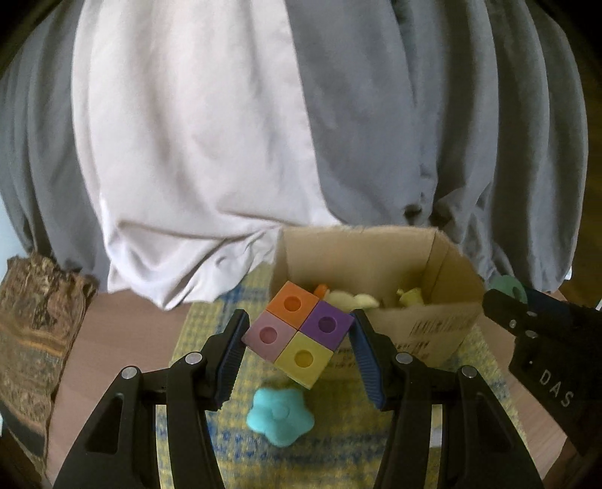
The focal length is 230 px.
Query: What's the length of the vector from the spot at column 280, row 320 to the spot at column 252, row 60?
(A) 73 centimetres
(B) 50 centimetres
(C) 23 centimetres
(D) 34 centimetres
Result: (D)
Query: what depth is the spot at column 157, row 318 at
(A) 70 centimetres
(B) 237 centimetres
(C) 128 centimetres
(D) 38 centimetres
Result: (D)
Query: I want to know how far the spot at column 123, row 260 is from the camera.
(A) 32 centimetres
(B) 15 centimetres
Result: (A)
